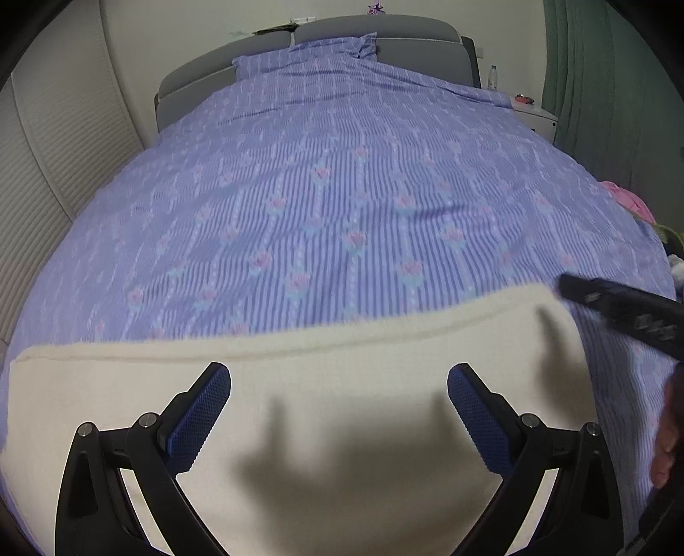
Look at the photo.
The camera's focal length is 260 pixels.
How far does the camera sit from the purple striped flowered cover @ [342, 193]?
Roughly 304mm.

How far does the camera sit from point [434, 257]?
Roughly 231mm.

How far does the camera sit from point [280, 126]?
Roughly 515mm.

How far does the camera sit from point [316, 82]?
Roughly 716mm.

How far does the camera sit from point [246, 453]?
Roughly 147mm.

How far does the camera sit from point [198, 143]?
Roughly 595mm.

